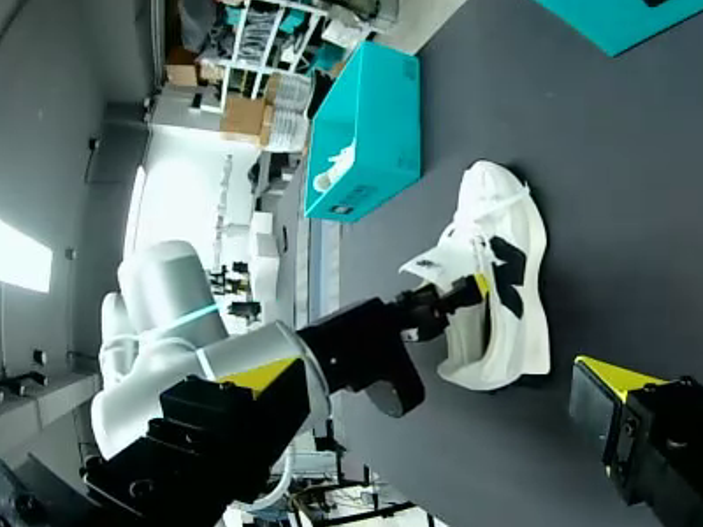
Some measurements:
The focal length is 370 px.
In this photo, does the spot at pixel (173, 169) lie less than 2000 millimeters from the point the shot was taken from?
no
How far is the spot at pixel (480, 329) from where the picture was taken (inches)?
15.9 inches
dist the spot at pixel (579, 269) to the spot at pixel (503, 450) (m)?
0.272 meters
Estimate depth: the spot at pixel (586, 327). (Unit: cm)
32.8 centimeters
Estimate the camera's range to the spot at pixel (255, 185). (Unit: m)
4.697 meters
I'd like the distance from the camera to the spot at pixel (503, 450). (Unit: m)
0.430 meters
